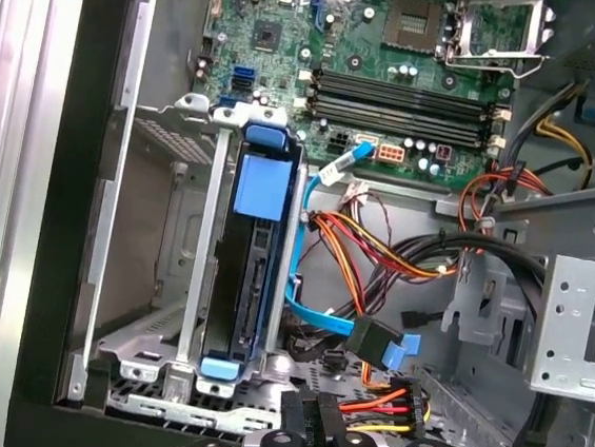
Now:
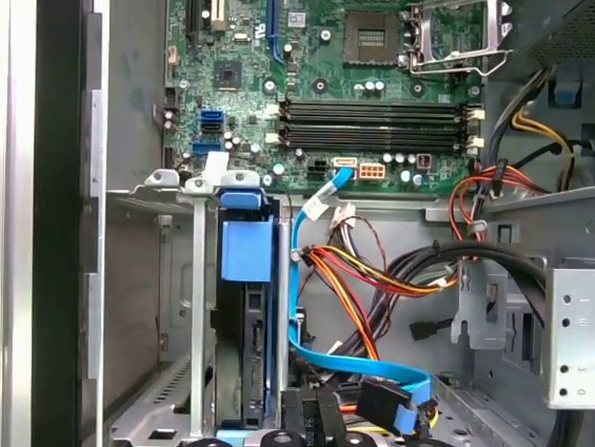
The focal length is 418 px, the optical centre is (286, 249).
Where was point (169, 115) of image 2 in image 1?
[202, 64]
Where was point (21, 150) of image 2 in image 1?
[50, 76]
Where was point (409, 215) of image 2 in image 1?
[419, 204]
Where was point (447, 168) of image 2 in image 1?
[464, 164]
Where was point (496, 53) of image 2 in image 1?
[533, 57]
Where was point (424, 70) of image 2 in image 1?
[459, 63]
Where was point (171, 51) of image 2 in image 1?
[215, 2]
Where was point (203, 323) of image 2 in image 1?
[207, 253]
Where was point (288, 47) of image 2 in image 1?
[330, 18]
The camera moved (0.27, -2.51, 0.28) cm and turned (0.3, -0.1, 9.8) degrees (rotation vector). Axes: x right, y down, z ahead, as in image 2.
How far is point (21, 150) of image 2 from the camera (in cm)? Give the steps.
Same point in image 1: (50, 76)
Lens distortion: small
Without the rotation = (50, 76) rotated by (-0.3, 0.1, -9.8) degrees = (26, 121)
Parallax in y = 121 - 150 = -29 px
Pixels from centre = 121 - 249 = -128 px
Depth = (focal length * move down - pixels from centre * move ahead) / parallax = (418 * (-2.51) - (-128) * 0.28) / (-29) = (-1049.18 - (-35.84)) / (-29) = -1013.34 / (-29) = 34.9 cm
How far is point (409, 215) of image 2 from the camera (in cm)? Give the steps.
Same point in image 1: (419, 204)
Lens distortion: small
Without the rotation = (419, 204) rotated by (-0.3, 0.1, -9.8) degrees = (410, 184)
Parallax in y = 184 - 215 = -31 px
Pixels from centre = 184 - 249 = -65 px
Depth = (focal length * move down - pixels from centre * move ahead) / parallax = (418 * (-2.51) - (-65) * 0.28) / (-31) = (-1049.18 - (-18.2)) / (-31) = -1030.98 / (-31) = 33.3 cm
